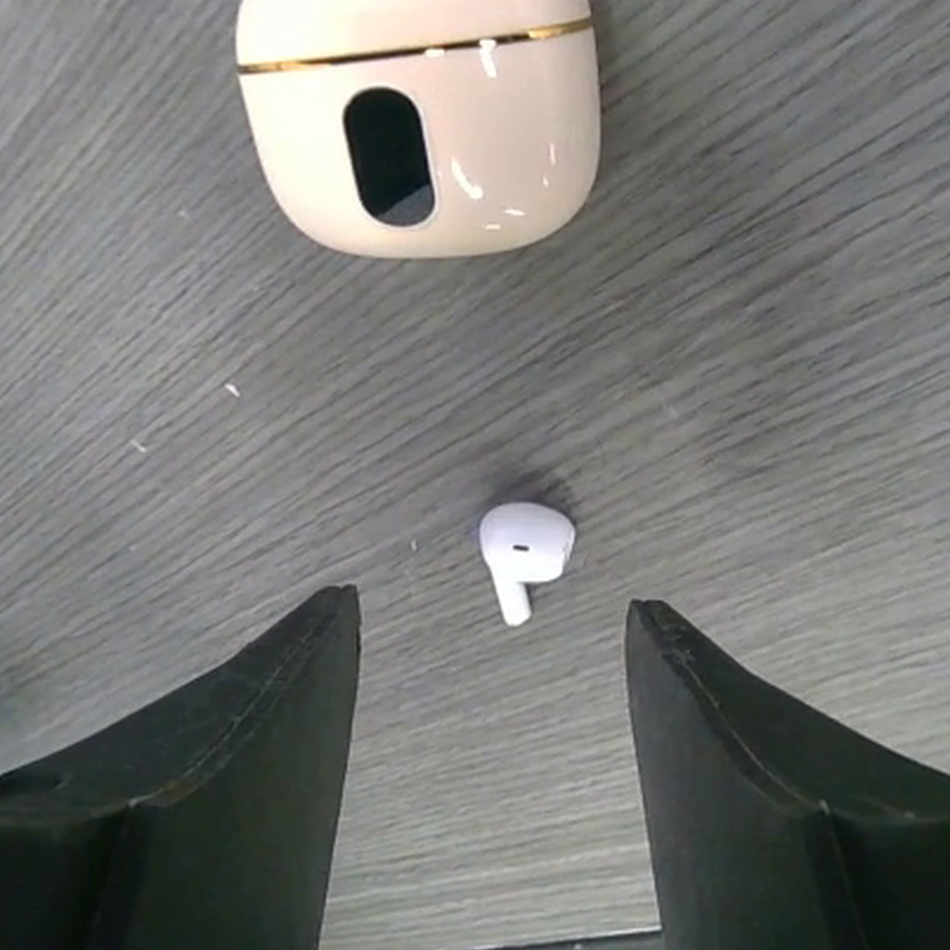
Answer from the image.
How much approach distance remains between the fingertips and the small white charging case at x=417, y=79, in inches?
1.6
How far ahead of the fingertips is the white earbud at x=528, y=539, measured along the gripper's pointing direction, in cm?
2.5
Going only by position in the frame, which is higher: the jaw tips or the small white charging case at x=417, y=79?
the small white charging case at x=417, y=79
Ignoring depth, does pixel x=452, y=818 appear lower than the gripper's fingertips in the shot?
yes
